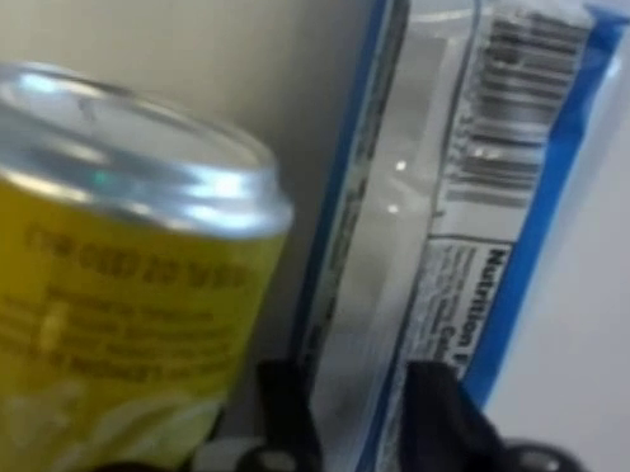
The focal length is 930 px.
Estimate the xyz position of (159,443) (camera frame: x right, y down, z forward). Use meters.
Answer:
(-0.022, 0.030, 0.131)

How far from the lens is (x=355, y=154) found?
17.3 centimetres

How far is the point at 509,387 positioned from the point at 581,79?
7.1cm

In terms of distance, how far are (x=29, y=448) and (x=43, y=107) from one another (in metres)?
0.047

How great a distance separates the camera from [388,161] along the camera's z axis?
171 mm

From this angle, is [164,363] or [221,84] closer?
[164,363]

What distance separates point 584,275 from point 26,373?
0.425 feet

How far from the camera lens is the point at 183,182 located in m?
0.123

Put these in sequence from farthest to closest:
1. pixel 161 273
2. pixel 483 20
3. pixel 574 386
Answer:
pixel 574 386
pixel 483 20
pixel 161 273

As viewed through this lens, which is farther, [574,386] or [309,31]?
[574,386]

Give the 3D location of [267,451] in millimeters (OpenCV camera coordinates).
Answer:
(-7, 30, 127)

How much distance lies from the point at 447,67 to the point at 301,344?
5.7 cm

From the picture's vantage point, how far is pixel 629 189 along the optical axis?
0.668ft

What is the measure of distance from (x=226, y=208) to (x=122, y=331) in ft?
0.071

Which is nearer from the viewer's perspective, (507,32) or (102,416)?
(102,416)

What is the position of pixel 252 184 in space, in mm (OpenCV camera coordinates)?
(-9, -7, 132)

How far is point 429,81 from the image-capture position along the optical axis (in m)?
0.168

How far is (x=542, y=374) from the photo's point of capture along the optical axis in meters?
0.213

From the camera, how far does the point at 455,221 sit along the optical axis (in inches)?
6.92

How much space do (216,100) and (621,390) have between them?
0.115m

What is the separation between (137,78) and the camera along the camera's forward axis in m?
0.171

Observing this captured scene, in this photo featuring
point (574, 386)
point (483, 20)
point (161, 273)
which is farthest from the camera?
point (574, 386)

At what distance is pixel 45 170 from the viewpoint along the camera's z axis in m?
0.115
